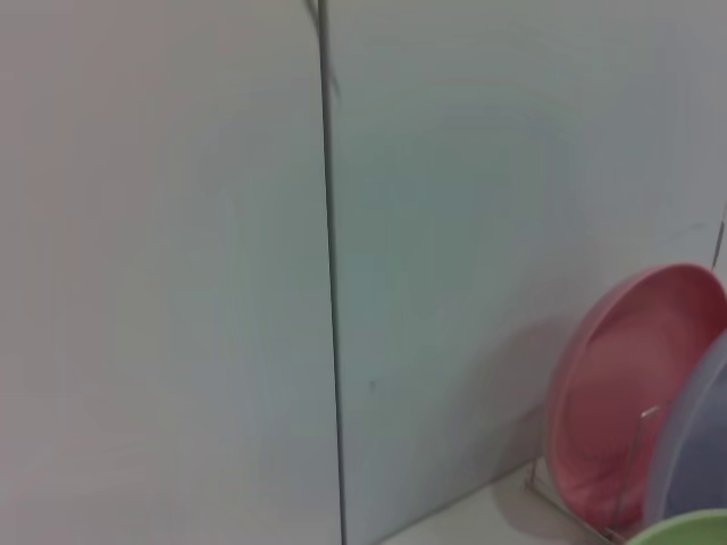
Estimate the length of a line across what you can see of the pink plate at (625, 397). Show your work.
Physical size ≈ 18.1 cm
Edges: (569, 508), (679, 263)
Size in pixels = sqrt((679 - 569)^2 + (508 - 263)^2) = 269 px
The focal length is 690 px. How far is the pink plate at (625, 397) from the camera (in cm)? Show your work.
Distance from the camera = focal length * physical size / size in pixels = 690 * 18.1 / 269 = 46.4 cm
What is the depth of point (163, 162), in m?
0.318
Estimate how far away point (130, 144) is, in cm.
30.8
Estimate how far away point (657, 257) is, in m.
0.594
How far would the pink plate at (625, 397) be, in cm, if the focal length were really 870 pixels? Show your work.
Distance from the camera = focal length * physical size / size in pixels = 870 * 18.1 / 269 = 58.5 cm
